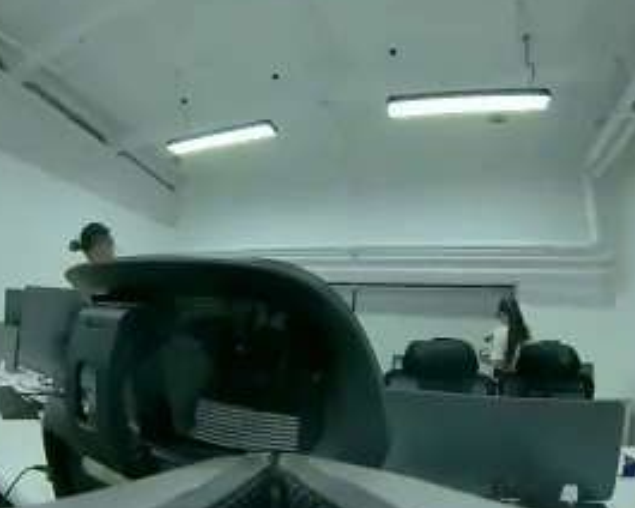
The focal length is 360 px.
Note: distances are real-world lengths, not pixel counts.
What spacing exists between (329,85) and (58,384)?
3204 mm

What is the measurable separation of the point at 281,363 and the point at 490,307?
3916 millimetres

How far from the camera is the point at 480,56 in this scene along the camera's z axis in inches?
109.40

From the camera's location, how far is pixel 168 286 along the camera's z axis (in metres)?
0.232

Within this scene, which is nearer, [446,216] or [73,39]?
[73,39]

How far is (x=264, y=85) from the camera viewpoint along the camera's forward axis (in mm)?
3315

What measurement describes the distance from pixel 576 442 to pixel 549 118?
11.545ft

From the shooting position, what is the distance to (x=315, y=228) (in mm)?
4078

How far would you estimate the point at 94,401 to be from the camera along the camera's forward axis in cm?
20.5

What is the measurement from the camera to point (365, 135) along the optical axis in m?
3.913

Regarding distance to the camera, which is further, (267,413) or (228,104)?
(228,104)

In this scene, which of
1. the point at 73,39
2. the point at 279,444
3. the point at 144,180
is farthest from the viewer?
the point at 144,180

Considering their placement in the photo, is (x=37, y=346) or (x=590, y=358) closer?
(x=37, y=346)

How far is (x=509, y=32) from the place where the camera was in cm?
249.2

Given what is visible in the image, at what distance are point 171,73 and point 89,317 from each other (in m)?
3.629

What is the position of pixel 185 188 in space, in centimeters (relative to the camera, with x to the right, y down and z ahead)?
(-182.5, -94.0, 480.7)

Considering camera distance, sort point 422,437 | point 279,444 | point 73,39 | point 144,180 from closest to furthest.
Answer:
point 279,444 → point 422,437 → point 73,39 → point 144,180

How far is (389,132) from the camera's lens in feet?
12.652

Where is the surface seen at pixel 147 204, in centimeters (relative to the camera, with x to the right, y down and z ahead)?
(-225.7, -67.9, 448.9)

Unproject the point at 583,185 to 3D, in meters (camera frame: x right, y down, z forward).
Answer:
(2.631, -0.687, 3.207)

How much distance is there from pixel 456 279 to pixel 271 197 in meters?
2.283

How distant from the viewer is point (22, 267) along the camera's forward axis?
9.346 feet

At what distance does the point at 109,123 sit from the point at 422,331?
14.336 feet
